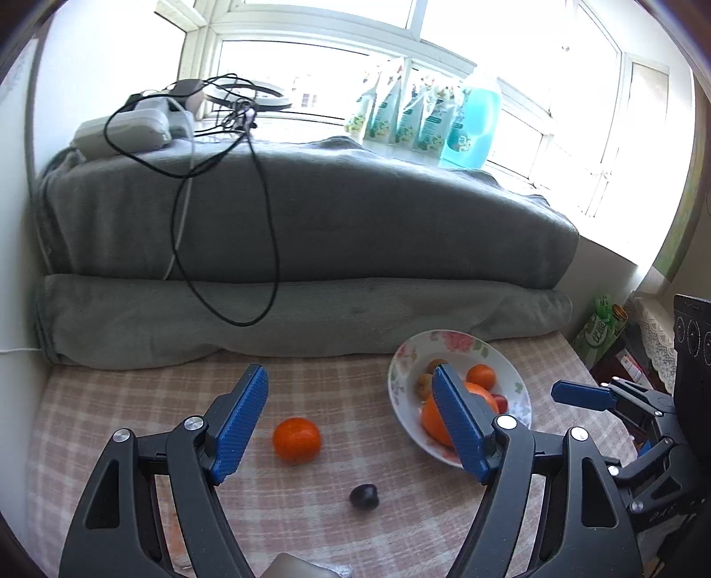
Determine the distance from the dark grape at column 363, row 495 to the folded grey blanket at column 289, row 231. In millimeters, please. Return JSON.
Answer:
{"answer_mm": 245}
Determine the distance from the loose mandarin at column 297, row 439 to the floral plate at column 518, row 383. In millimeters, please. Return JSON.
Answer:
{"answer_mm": 263}
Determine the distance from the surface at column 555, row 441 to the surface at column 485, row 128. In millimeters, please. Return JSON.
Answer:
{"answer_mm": 677}
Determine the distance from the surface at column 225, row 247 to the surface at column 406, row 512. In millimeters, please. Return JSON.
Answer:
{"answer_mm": 301}
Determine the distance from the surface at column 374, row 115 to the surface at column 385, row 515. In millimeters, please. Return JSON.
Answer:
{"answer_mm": 707}
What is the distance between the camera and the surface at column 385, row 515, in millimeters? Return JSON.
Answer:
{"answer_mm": 176}
